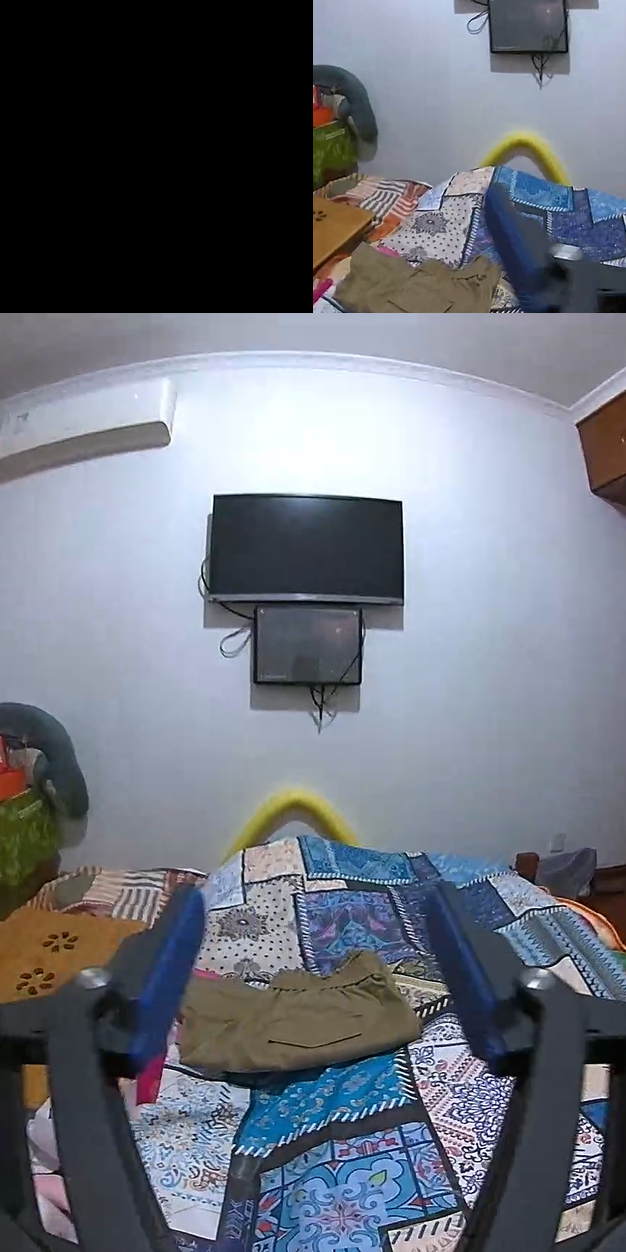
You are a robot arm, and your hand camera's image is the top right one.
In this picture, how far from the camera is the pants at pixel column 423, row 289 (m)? 0.56 m.
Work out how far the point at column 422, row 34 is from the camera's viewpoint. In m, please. 1.65 m.
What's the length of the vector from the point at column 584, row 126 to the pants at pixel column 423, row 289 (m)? 1.30 m.
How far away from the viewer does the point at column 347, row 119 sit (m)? 1.76 m.
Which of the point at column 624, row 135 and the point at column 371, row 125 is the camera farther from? The point at column 371, row 125.
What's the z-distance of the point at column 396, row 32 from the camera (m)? 1.68 m.
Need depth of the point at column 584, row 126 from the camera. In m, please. 1.60 m.
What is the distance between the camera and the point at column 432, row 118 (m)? 1.78 m.
